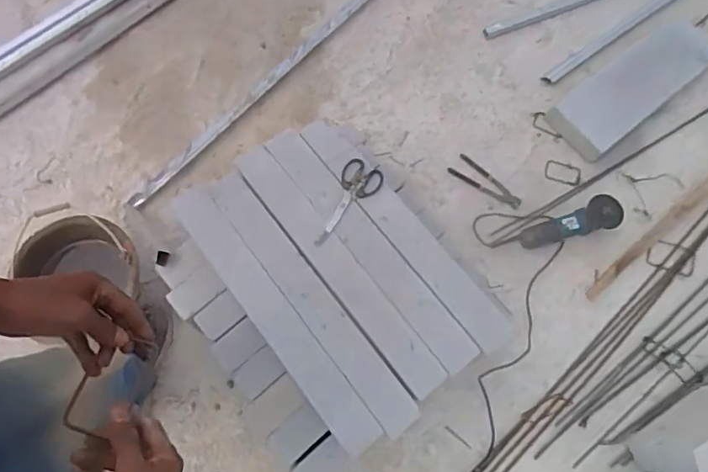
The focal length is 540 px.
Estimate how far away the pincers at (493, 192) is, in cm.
156.7
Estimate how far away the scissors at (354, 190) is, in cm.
109.6
